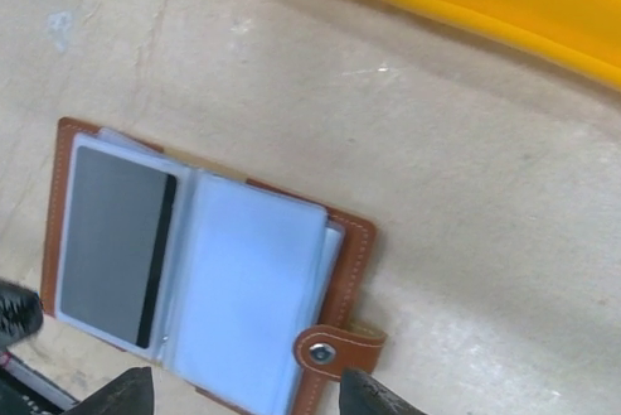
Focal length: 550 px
Which side of the image centre has room free of the grey credit card @ x=120, y=212, right or left?
right
Which way should the grey credit card @ x=120, y=212 slide to reach the nearer side edge of the photo, right or left?
left
